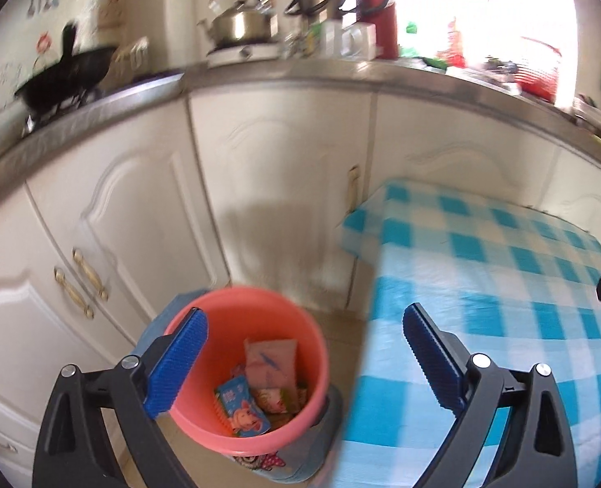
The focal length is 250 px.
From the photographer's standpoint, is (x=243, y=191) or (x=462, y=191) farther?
(x=243, y=191)

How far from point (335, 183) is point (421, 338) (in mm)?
457

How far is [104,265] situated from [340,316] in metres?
0.73

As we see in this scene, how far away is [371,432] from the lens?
140 mm

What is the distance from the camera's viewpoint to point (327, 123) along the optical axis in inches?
17.22

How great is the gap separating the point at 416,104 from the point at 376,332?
0.38 m

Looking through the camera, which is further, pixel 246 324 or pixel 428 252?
pixel 246 324

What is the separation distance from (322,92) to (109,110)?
38.4 cm

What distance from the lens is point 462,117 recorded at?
337 millimetres

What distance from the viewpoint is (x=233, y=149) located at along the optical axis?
53.8 centimetres

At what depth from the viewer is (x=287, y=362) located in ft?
1.20

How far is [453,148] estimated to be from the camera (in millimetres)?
380

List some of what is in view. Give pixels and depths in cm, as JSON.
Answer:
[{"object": "pink bin", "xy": [309, 331], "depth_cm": 30.7}]

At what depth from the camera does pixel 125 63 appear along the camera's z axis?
0.53 meters

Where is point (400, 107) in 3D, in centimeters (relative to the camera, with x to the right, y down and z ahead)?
(17.5, -23.8, 37.1)

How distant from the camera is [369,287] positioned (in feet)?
2.24

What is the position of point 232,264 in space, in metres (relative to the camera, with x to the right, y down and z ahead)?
(-0.229, 0.069, 0.828)

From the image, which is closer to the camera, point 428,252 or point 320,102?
point 428,252
